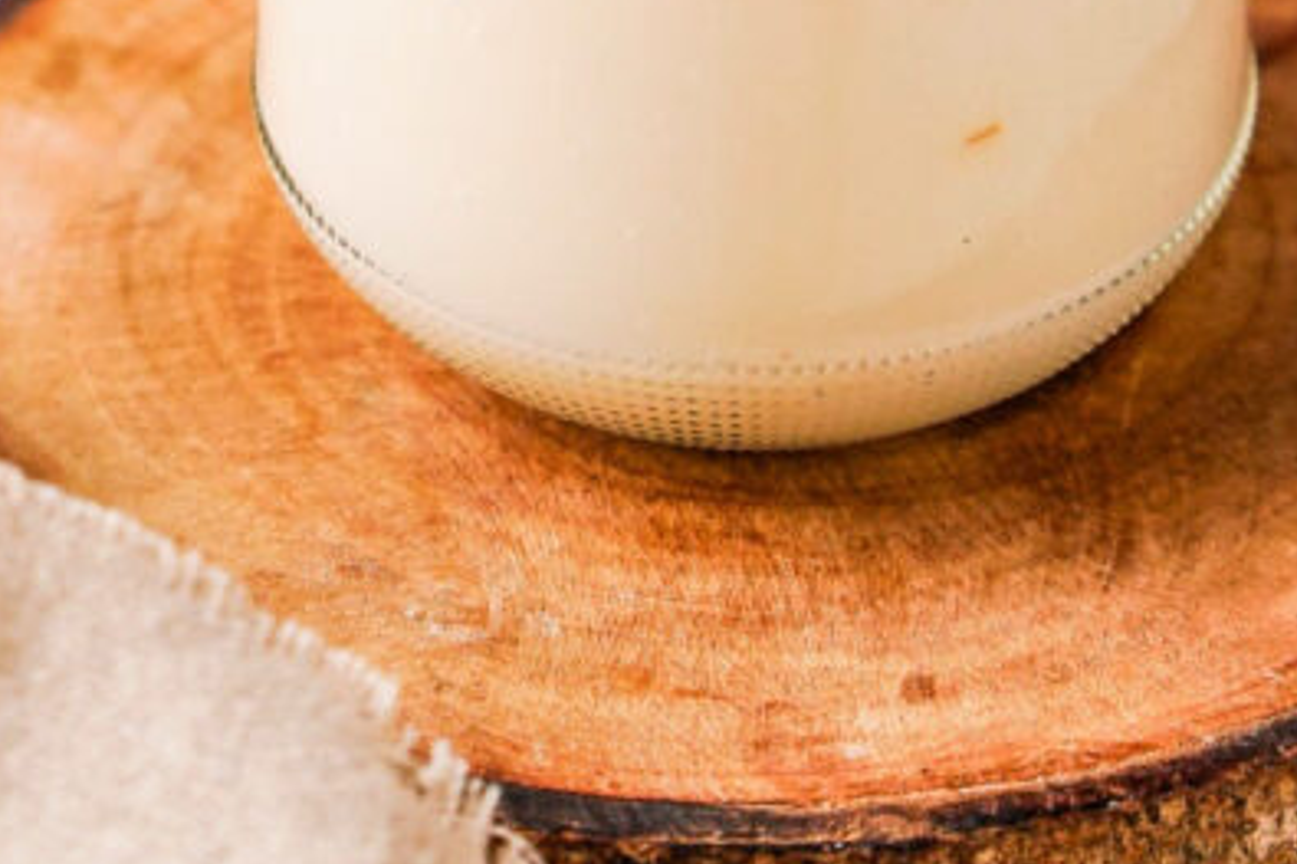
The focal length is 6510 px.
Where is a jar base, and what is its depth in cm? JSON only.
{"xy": [786, 379], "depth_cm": 46.0}
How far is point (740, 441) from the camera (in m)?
0.467
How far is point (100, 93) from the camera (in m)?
0.503
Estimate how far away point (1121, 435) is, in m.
0.471
